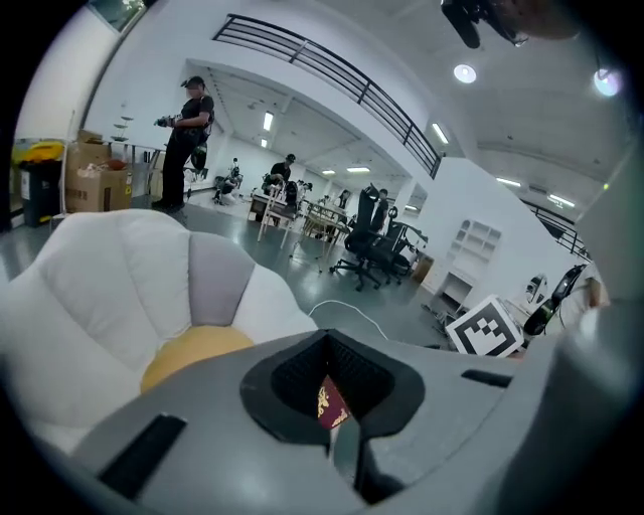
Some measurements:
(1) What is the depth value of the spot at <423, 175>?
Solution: About 11.8 ft
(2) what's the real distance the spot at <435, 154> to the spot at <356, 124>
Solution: About 10.2 ft
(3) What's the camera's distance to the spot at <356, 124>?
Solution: About 7.9 ft
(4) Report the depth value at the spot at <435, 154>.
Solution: About 11.8 ft
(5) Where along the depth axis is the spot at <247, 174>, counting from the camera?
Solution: About 20.4 ft
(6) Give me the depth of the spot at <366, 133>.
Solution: About 8.4 ft
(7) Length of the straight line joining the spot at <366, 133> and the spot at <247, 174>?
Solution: About 19.5 ft
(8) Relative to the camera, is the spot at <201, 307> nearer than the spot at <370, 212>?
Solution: Yes
